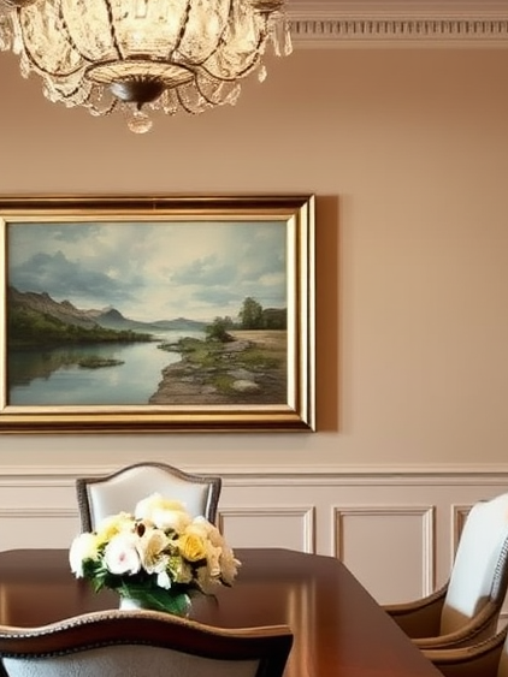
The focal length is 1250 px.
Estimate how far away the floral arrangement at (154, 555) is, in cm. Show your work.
Opposite edges: (95, 591), (203, 518)
True span ≈ 29.3 cm
Span in the image = √((203 − 95)² + (591 − 518)²) = 130 px
Depth = focal length × true span / span in the image = 1250 × 29.3 / 130 = 281.7 cm
